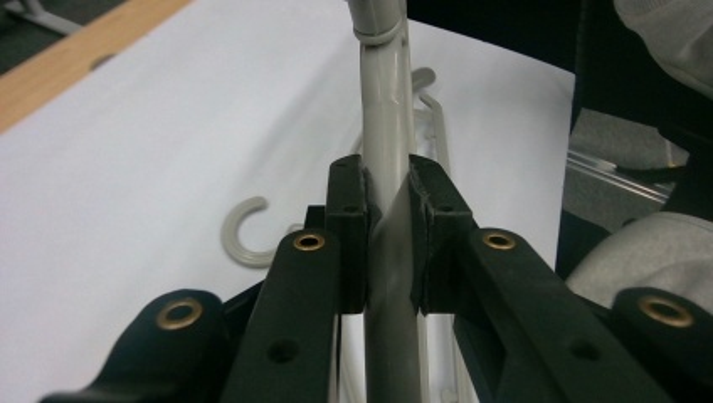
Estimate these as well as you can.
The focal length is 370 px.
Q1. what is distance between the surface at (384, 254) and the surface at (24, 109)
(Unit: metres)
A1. approx. 0.466 metres

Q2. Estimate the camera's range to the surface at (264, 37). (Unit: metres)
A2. approx. 0.456 metres

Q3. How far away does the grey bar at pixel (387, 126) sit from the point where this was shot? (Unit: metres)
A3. approx. 0.107 metres

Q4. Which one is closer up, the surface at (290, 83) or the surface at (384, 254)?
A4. the surface at (384, 254)

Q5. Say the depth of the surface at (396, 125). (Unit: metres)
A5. approx. 0.108 metres

